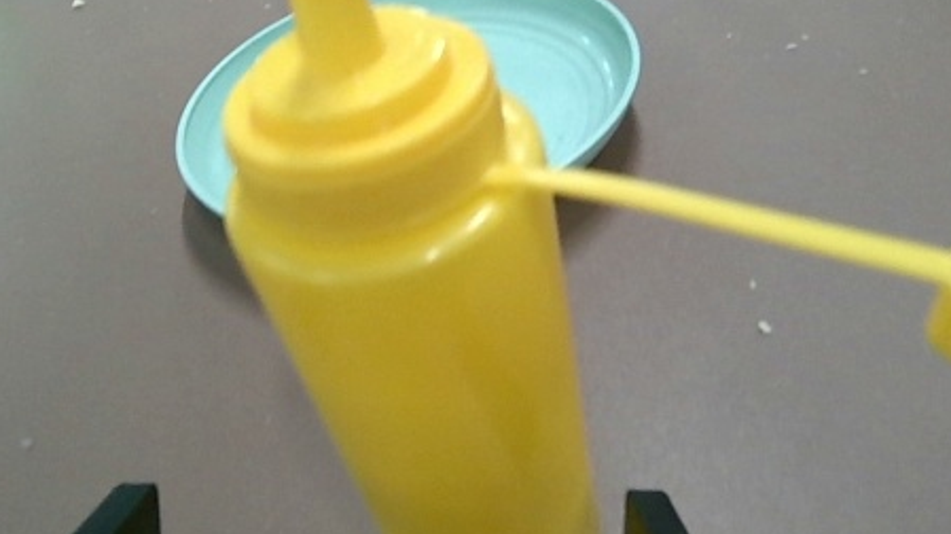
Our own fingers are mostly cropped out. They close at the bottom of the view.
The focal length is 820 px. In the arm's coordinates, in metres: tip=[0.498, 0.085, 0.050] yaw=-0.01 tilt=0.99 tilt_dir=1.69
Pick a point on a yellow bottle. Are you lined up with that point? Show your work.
Yellow bottle: pixel (418, 380)
Where the gripper would land if lowered vertically: (400, 509)
Offset right in the picture ≈ 0.017 m
Offset up in the picture ≈ -0.014 m, ignoring height (the point only appears above the landing spot because of the viewpoint)
Picture right, in the arm's axes = (cos(yaw), sin(yaw)) = (cos(-0.01), sin(-0.01)) = (1.000, -0.010)
Picture up, in the arm's axes = (-sin(yaw), cos(yaw)) = (0.010, 1.000)
Move = offset right * picture right + offset up * picture up = 0.017 * (1.000, -0.010) + (-0.014) * (0.010, 1.000) = (0.017, -0.014) m
Target = tip + move = (0.498, 0.085) + (0.017, -0.014) = (0.515, 0.071) m
Length of the move = sqrt(0.017^2 + (-0.014)^2) = 0.022 m
Lined up (within 0.02 m)? 0.022 >= 0.02, so no
